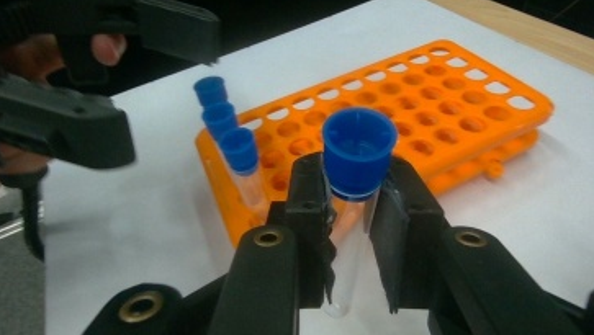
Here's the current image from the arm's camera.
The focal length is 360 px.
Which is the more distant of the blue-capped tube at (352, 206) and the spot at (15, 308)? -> spot at (15, 308)
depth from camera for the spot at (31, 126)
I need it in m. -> 0.111
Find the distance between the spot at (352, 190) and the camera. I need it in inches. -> 2.8
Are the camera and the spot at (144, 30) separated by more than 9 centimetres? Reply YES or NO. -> YES
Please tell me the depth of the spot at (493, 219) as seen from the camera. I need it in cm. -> 24.2
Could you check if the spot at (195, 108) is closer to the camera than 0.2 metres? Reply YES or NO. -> NO
